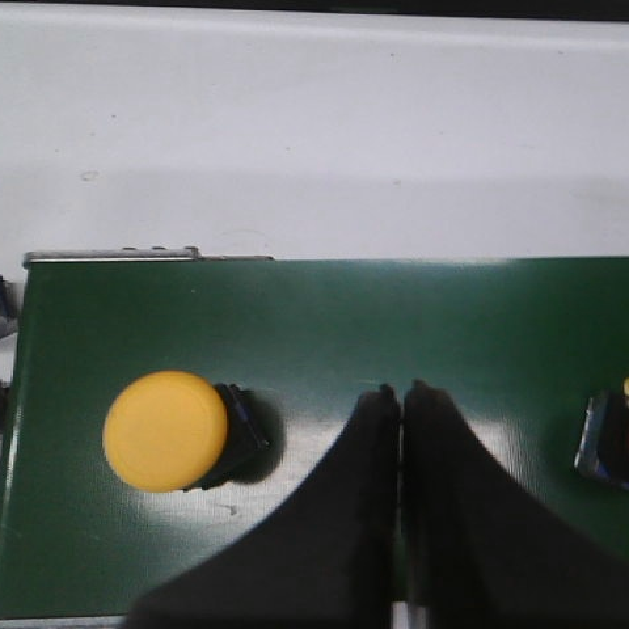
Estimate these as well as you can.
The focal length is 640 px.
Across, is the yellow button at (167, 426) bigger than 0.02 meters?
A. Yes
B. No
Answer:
A
